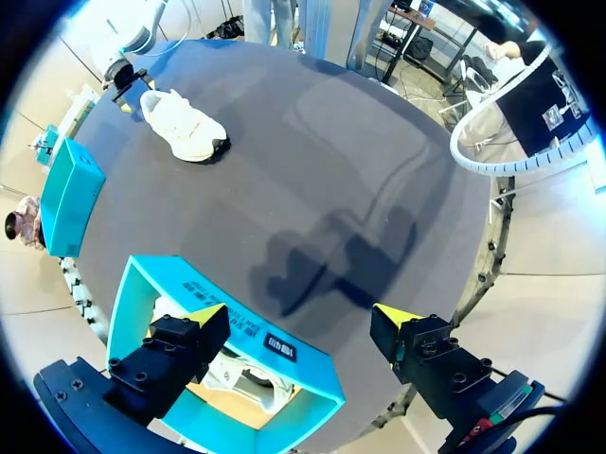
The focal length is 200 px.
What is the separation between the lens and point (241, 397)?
31.1cm

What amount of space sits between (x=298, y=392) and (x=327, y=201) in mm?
401

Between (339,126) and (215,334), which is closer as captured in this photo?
(215,334)

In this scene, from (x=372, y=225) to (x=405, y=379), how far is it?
0.329 meters

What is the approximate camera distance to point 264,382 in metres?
0.282

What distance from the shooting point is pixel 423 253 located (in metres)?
0.364

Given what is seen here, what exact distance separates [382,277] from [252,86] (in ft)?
1.787

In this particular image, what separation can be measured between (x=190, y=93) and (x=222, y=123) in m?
0.199

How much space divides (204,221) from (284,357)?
0.940 ft

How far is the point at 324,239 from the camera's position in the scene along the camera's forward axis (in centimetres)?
36.4

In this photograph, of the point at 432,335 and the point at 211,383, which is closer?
the point at 432,335

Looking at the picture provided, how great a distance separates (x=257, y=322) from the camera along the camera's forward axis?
313 millimetres

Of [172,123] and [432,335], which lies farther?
[172,123]

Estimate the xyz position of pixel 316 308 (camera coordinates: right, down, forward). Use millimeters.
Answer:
(28, 142, 348)

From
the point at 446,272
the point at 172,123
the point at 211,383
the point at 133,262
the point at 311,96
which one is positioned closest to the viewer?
the point at 133,262

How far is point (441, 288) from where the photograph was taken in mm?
355

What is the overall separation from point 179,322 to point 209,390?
43.2 centimetres

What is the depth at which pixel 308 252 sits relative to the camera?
0.361m

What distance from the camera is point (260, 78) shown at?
0.411 metres

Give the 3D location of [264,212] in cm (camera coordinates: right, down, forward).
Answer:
(-6.8, -3.6, 36.8)

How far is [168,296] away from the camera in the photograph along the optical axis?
0.210 m

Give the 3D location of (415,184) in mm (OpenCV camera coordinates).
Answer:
(250, -102, 381)

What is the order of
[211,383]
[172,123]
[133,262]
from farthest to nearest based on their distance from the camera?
1. [172,123]
2. [211,383]
3. [133,262]
